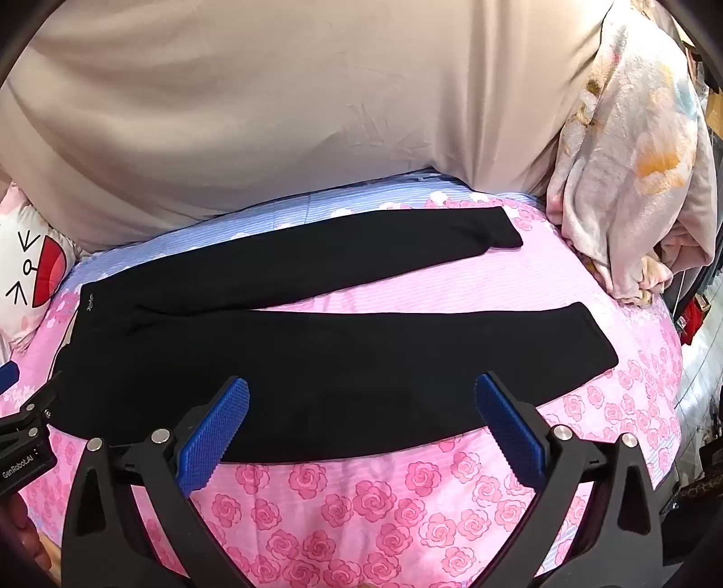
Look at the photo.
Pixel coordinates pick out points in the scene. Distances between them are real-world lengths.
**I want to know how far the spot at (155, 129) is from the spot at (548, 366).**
62.0 cm

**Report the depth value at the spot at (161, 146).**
30.5 cm

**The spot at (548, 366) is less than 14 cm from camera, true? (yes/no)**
no

